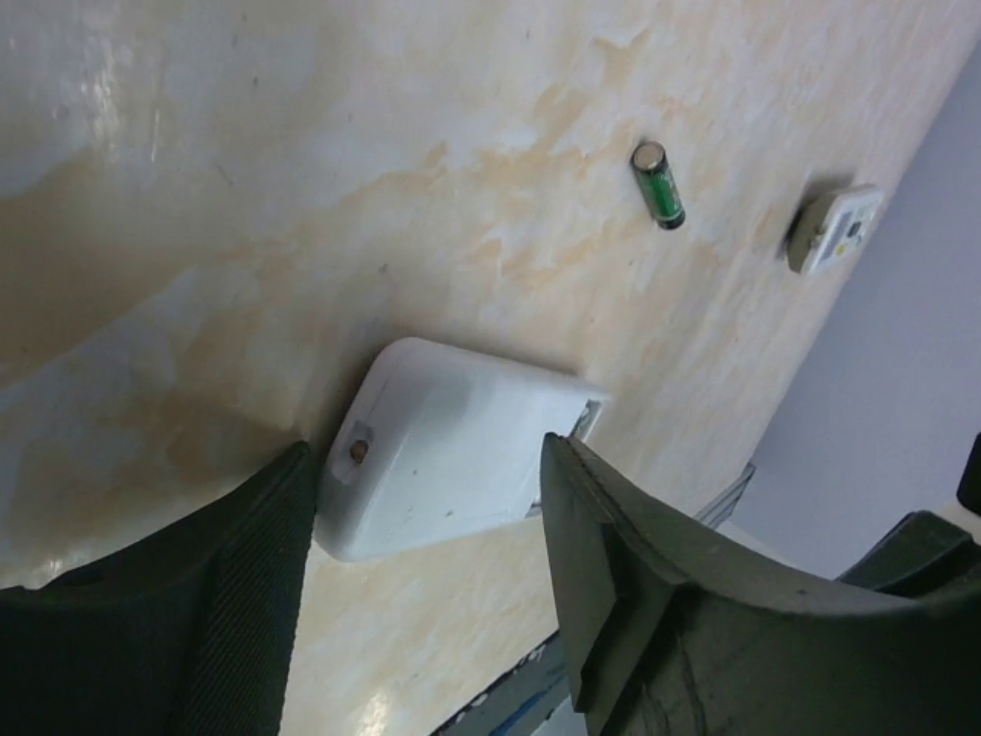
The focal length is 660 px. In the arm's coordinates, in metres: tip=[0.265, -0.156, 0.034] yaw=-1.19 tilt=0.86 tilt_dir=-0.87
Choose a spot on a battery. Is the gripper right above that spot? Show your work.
Battery: pixel (652, 169)
Where the gripper would land: (415, 441)
Error right in the image ≈ 0.110 m
Error up in the image ≈ 0.033 m
Image right, in the arm's axes = (cos(yaw), sin(yaw)) = (cos(-1.19), sin(-1.19)) = (0.372, -0.928)
Image up, in the arm's axes = (-sin(yaw), cos(yaw)) = (0.928, 0.372)
Move = error right · image right + error up · image up = 0.110 · (0.372, -0.928) + 0.033 · (0.928, 0.372) = (0.072, -0.090) m
Goal = tip + move = (0.265, -0.156) + (0.072, -0.090) = (0.337, -0.246) m
Length of the move = √(0.072² + (-0.090)²) = 0.115 m
Lined up (within 0.02 m)? 0.115 ≥ 0.02, so no
